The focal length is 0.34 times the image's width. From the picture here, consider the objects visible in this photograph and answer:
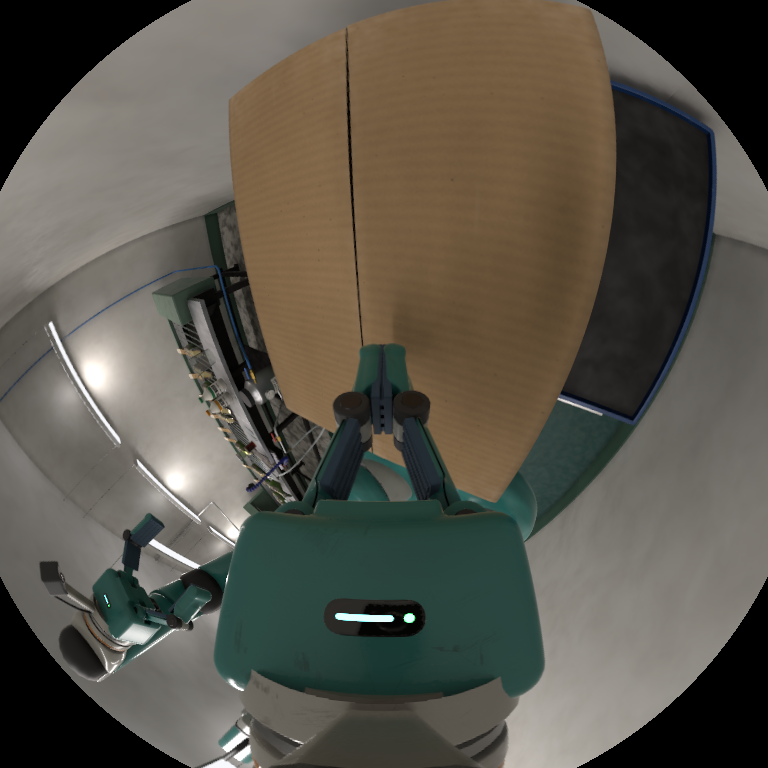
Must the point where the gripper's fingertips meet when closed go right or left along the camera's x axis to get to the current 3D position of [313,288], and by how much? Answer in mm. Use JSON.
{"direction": "left", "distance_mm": 53}

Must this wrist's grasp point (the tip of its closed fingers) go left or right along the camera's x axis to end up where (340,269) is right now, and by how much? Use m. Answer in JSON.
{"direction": "left", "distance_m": 0.028}

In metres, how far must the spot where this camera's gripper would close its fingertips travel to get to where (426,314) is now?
0.046

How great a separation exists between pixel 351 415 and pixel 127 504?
3.258 metres

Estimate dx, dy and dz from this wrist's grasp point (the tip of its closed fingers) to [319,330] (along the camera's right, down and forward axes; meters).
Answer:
(-0.052, -0.040, 0.068)

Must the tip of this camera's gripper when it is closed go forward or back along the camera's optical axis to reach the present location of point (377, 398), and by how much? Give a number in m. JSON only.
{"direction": "back", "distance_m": 0.031}

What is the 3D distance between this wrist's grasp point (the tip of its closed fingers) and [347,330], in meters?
0.069

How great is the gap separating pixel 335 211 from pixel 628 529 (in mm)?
1342

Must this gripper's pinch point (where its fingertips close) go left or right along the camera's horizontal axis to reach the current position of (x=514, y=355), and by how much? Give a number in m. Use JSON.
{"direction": "right", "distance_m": 0.073}

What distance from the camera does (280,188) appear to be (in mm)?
141

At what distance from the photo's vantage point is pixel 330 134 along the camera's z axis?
0.333ft

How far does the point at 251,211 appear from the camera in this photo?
16.6 cm

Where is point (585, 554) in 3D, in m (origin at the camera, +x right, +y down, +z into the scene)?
(1.026, 0.868, 0.827)

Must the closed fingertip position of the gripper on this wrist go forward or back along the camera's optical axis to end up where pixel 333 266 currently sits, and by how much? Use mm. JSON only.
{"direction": "forward", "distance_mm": 25}

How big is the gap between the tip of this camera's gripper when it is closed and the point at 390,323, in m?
0.045

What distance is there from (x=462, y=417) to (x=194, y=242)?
265.9cm

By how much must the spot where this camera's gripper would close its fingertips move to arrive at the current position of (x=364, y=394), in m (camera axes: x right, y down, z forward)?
(-0.008, 0.008, -0.027)

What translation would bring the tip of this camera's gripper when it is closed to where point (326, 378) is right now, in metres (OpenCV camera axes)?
(-0.053, -0.001, 0.101)

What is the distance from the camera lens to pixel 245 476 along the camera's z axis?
121.59 inches

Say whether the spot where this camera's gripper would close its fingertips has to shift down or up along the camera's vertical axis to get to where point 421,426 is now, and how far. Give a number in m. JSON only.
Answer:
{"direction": "down", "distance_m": 0.019}
